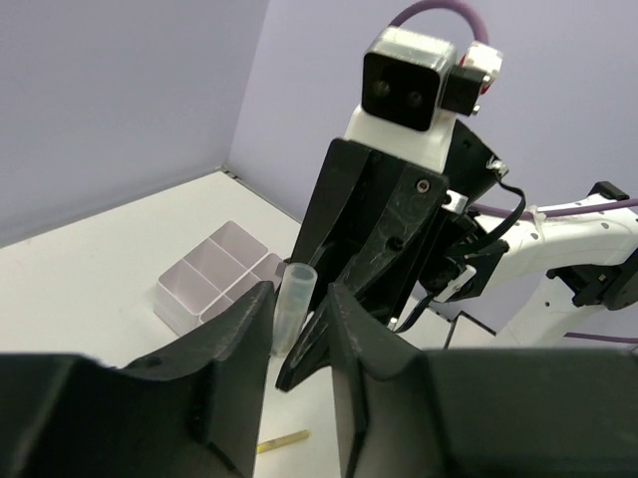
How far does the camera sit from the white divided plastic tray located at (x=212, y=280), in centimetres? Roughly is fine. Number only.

67

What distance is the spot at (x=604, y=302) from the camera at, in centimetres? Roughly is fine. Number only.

44

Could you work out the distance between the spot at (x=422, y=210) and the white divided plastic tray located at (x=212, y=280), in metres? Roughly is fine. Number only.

0.54

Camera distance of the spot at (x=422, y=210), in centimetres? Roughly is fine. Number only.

19

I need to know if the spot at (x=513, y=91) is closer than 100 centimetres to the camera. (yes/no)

yes

